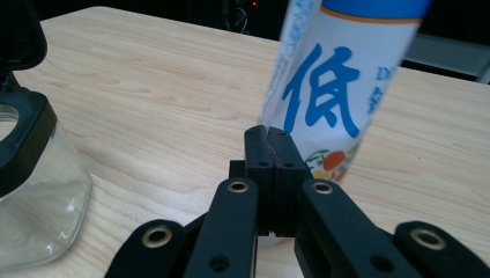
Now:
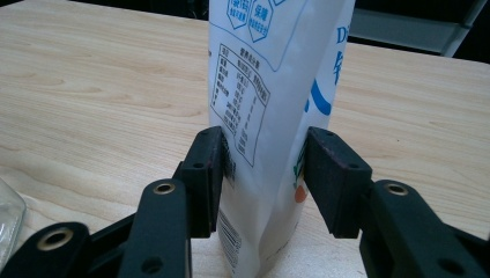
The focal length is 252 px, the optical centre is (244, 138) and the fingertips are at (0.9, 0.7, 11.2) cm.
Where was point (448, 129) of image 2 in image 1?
[471, 151]
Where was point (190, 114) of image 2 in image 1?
[226, 118]
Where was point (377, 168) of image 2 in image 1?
[396, 181]
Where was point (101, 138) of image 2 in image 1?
[150, 132]
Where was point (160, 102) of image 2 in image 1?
[200, 105]
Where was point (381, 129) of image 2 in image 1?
[404, 146]
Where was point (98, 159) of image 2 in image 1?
[148, 150]
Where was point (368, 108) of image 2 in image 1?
[394, 126]
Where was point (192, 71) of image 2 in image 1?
[229, 80]
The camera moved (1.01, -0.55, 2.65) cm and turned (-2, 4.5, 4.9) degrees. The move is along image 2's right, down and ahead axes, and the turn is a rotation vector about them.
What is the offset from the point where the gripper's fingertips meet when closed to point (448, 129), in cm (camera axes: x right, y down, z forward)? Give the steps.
Same point in image 1: (471, 151)
Lens distortion: small
Without the rotation = (471, 151) rotated by (2, -4.5, -4.9) degrees = (437, 124)
Parallax in x = 437 - 448 = -11 px
Pixels from centre = 437 - 244 = 193 px
Depth = (focal length * move right - pixels from centre * move ahead) / parallax = (252 * 1.01 - 193 * 2.65) / (-11) = (254.52 - 511.45) / (-11) = -256.93 / (-11) = 23.4 cm
Right of the camera ~ 19.2 cm
Down from the camera ~ -0.9 cm
From the fingertips = (right, down, depth) - fingertips = (19.2, -0.9, 23.4) - (0.9, 0.7, 11.2) = (18.3, -1.6, 12.2) cm
Is that point where the fingertips would close? no
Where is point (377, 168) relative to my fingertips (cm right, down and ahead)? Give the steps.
Same point in image 1: (396, 181)
Lens distortion: small
Without the rotation = (396, 181) rotated by (2, -4.5, -4.9) degrees = (372, 159)
Parallax in y = 159 - 168 = -9 px, too small to triangulate
Depth by eye ~ 20.2 cm
Right of the camera = (x - centre x) * depth / focal length = (377 - 244) * 20.2 / 252 = 10.7 cm
Down from the camera = (y - centre y) * depth / focal length = (168 - 138) * 20.2 / 252 = 2.4 cm
From the fingertips = (right, down, depth) - fingertips = (10.7, 2.4, 20.2) - (0.9, 0.7, 11.2) = (9.8, 1.7, 9.0) cm
Is that point where the fingertips would close? no
